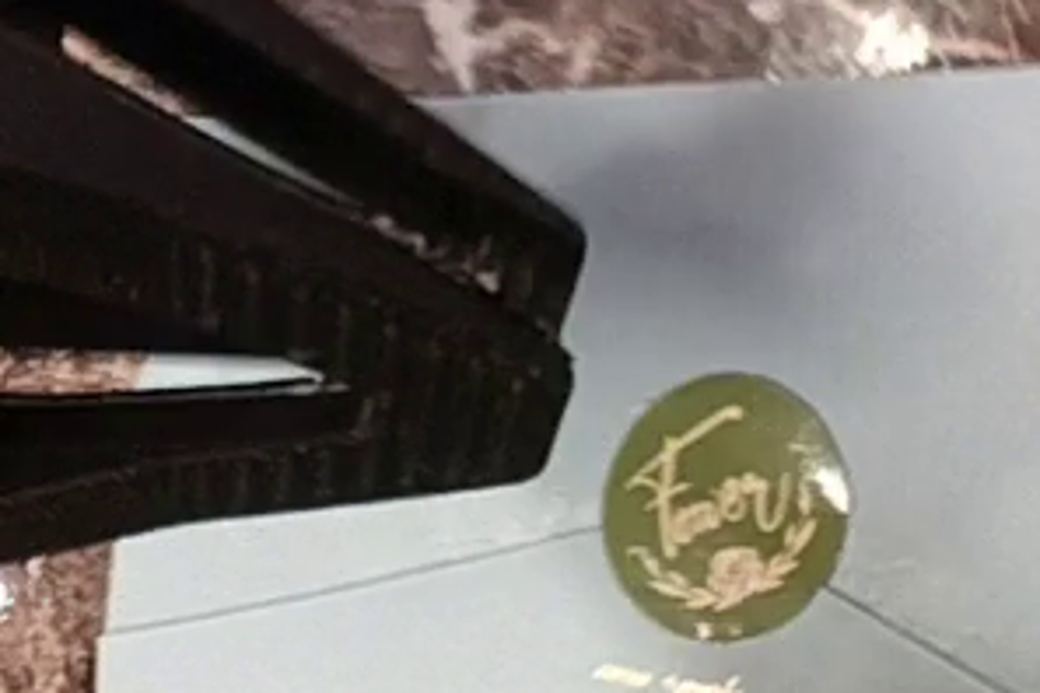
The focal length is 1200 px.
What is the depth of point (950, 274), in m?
0.12
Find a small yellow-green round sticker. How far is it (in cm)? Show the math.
Position in the image: (730, 488)
Opposite edges: (726, 376), (726, 638)
Size in pixels = 638 - 376 = 262 px
Physical size ~ 3.0 cm
Distance from the camera = focal length * physical size / size in pixels = 1200 * 3.0 / 262 = 13.7 cm
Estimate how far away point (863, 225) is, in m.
0.13
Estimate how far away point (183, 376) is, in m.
0.20
